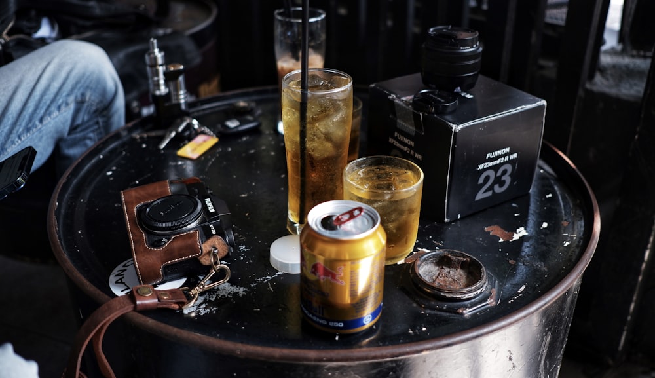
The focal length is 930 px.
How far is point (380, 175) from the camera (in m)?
0.847
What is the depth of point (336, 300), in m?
0.717
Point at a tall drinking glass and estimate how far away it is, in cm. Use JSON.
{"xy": [316, 139], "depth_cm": 81.3}
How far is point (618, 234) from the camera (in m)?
1.141
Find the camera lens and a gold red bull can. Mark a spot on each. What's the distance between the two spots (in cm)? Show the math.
Camera lens: at (450, 58), depth ≈ 87.7 cm
Gold red bull can: at (342, 266), depth ≈ 69.7 cm
Offset in the image plane ≈ 21.0 cm
Depth offset = 87.7 − 69.7 = 18.0 cm
Total distance = √(offset in the image plane² + depth offset²) = √(21.0² + 18.0²) = 27.7 cm
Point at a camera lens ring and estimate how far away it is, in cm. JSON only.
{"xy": [171, 214], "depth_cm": 82.0}
